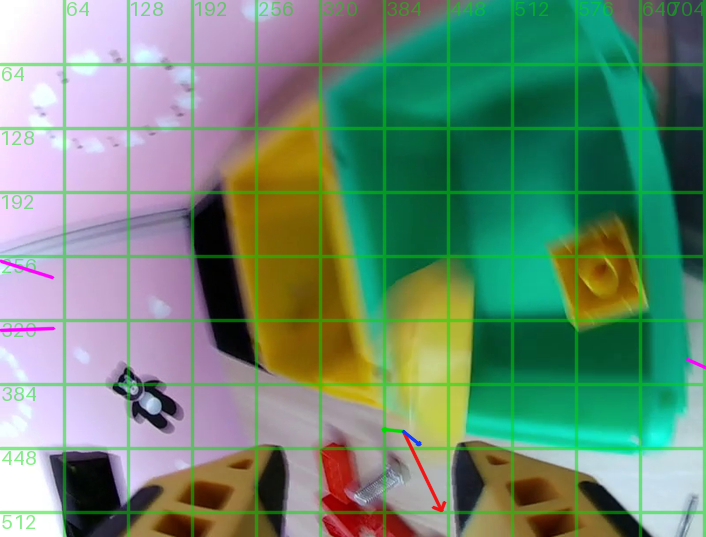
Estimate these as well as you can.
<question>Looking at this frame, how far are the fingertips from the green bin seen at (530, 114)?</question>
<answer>6.4 in.</answer>
